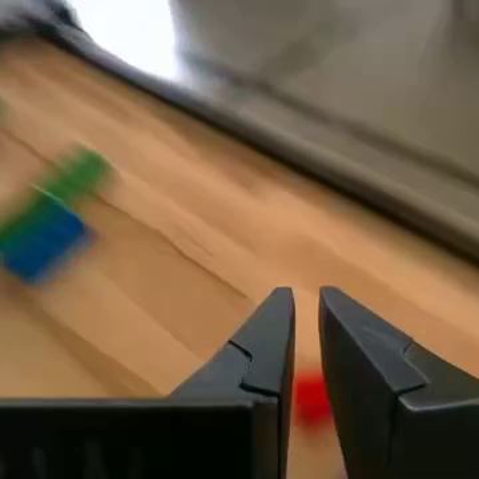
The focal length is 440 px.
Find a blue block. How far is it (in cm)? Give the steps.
Pixel: (39, 248)
Endpoints: (13, 272), (73, 214)
Span in the image = sqrt((73 - 13)^2 + (272 - 214)^2) = 83 px
Actual span: about 6.0 cm
Depth = focal length * actual span / span in the image = 440 * 6.0 / 83 = 31.8 cm
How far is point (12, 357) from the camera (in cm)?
28.0
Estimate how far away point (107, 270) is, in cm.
32.2
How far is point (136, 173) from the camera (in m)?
0.386
